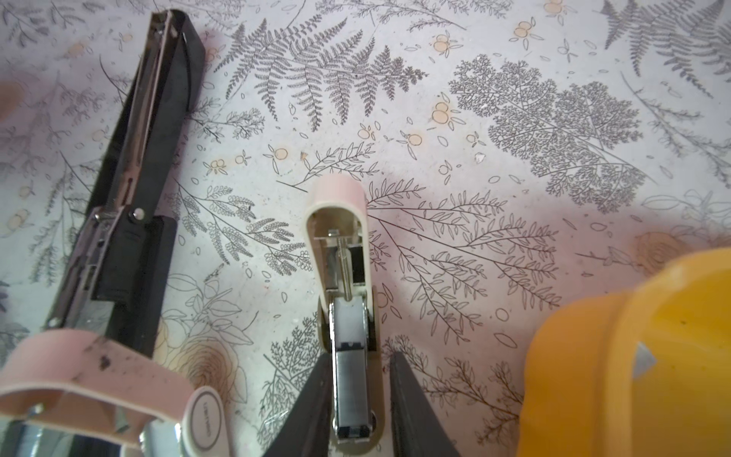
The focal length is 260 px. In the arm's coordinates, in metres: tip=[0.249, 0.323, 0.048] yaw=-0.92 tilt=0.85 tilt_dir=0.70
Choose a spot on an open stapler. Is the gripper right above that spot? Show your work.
Open stapler: at (343, 277)
Spot straight below the gripper: (360, 362)
Gap right in the image: about -0.006 m
Gap up in the image: about 0.031 m
Image right, in the arm's axes = (cos(yaw), sin(yaw)) = (cos(-0.92), sin(-0.92)) = (0.606, -0.796)
Image up, in the arm's axes = (-sin(yaw), cos(yaw)) = (0.796, 0.606)
Move = gap right * image right + gap up * image up = -0.006 * (0.606, -0.796) + 0.031 * (0.796, 0.606) = (0.021, 0.024) m
Target = tip + move = (0.249, 0.323) + (0.021, 0.024) = (0.270, 0.347) m
Length of the move = sqrt(0.021^2 + 0.024^2) = 0.032 m
Lined up (within 0.02 m)? 0.032 >= 0.02, so no
